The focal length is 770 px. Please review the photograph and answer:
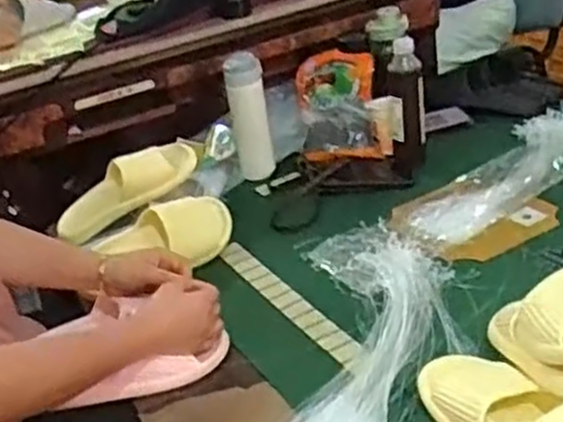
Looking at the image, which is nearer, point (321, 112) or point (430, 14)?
point (321, 112)

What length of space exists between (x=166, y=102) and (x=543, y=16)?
1118 millimetres

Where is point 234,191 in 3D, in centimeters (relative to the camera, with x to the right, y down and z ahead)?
(-9.1, -3.8, 147.5)

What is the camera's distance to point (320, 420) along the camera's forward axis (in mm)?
839

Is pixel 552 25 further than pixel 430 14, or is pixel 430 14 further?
pixel 552 25

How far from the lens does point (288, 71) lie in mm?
1565

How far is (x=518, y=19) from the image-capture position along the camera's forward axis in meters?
2.090

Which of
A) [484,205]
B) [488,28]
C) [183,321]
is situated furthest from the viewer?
[488,28]

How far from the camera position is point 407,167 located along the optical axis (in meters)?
1.420

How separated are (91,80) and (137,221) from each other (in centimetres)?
34.5

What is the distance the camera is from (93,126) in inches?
57.83

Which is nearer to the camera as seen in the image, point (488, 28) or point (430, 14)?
point (430, 14)

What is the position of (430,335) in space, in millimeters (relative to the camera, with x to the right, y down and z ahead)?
(182, 152, 947)

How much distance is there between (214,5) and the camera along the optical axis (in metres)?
1.510

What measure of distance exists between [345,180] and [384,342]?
542 millimetres

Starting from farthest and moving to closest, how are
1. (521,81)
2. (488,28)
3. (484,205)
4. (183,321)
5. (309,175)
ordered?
1. (488,28)
2. (521,81)
3. (309,175)
4. (484,205)
5. (183,321)

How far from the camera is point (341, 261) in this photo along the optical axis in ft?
3.722

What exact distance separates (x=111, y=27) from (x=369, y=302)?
82.1cm

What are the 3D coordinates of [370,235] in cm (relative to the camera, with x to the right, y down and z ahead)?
(13.4, 3.7, 116.2)

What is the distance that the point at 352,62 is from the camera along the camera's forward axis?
1.476 meters

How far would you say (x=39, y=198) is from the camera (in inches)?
57.09

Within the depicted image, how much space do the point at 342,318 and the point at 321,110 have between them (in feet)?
1.914

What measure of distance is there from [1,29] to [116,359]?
1.018 m
